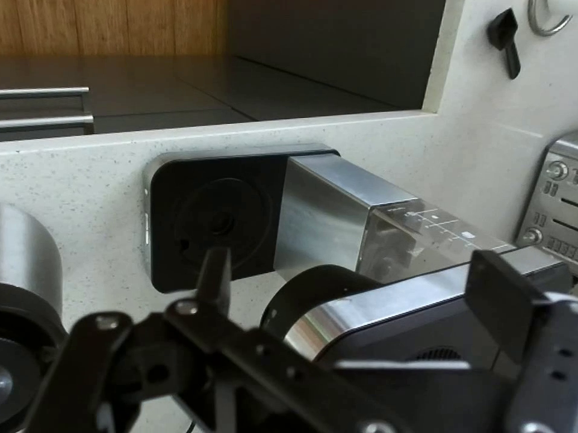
### Which is closest to the camera between the point at (533, 353) and the point at (38, 221)? Answer in a sentence.
The closer one is the point at (533, 353).

### The point at (146, 19) from the point at (294, 52), distance? Tell me briefly.
Approximately 0.488 meters.

### how far away is the point at (146, 19) from the camera in this shot
Tell me briefly.
1.235 meters.

### How much distance separates the camera from the point at (161, 216)? Tell me briefly.
Depth: 0.494 meters.

### Which one is less deep in the scene, the point at (294, 52) or the point at (414, 34)? Answer in a sentence.
The closer one is the point at (414, 34).

### What's the as-the-crow-flies distance from the point at (414, 34) to the point at (533, 353)? Tell me briefly.
Just about 0.724 meters.

### How far does the camera sit from the point at (104, 305)? Tell me briefly.
Depth: 0.538 meters.

